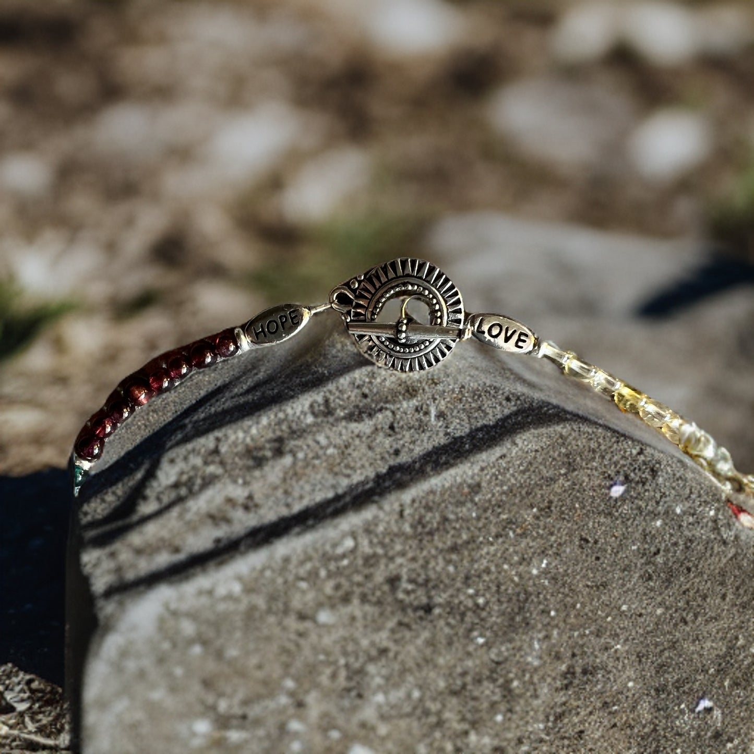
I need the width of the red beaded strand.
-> 0.5 cm
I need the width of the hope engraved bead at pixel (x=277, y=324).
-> 0.5 cm
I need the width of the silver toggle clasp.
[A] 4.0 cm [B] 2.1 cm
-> [B] 2.1 cm
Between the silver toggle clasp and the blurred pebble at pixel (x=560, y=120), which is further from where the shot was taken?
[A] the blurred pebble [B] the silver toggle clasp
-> [A] the blurred pebble
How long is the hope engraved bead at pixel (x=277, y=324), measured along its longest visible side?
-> 1.1 cm
